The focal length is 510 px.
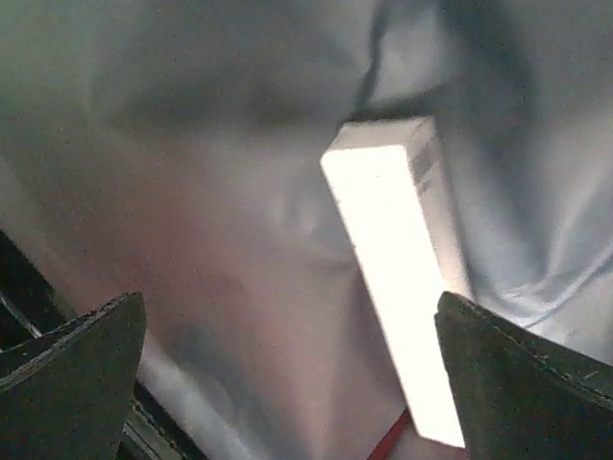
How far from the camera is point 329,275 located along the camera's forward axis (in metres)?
0.23

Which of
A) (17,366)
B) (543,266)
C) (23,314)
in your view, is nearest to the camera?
(17,366)

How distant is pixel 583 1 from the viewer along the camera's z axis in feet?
0.58

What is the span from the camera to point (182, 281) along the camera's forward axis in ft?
0.62

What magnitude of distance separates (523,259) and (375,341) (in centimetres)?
7.7

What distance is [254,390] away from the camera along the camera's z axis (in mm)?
202

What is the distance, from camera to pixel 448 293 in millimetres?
144

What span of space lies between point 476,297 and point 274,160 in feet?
0.34

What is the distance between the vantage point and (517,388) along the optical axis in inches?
3.77

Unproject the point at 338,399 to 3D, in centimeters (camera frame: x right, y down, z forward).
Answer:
(1.5, 7.9, 23.3)

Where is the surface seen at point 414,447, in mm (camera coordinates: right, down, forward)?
(54, 109, 251)

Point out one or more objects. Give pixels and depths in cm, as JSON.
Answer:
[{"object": "slim white carton", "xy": [397, 266], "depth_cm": 20.6}]

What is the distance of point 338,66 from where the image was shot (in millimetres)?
187

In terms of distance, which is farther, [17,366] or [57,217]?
[57,217]

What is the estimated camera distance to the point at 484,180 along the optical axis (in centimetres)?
20.0

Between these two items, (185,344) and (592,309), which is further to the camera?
(592,309)

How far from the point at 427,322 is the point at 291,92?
11.0cm

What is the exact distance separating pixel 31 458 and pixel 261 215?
140mm
